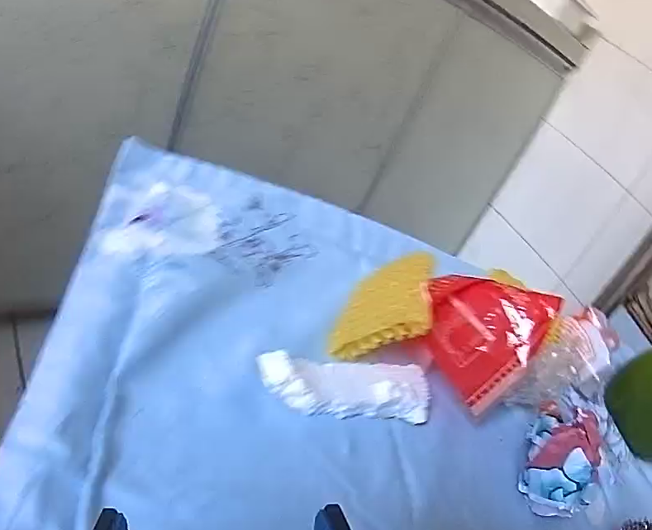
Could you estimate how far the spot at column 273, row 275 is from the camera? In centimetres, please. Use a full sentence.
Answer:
The distance from the camera to the spot at column 273, row 275 is 30.8 centimetres.
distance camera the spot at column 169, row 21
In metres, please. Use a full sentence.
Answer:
In camera coordinates, the spot at column 169, row 21 has a depth of 0.563 metres.
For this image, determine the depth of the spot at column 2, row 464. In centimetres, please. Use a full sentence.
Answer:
The range from the camera to the spot at column 2, row 464 is 14.4 centimetres.
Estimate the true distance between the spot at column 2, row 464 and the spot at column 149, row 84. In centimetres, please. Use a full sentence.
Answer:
From the spot at column 2, row 464 to the spot at column 149, row 84 it is 56.3 centimetres.
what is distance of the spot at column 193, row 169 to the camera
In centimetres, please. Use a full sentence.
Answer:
In this image, the depth of the spot at column 193, row 169 is roughly 35.6 centimetres.
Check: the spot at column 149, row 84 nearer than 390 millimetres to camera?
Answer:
no
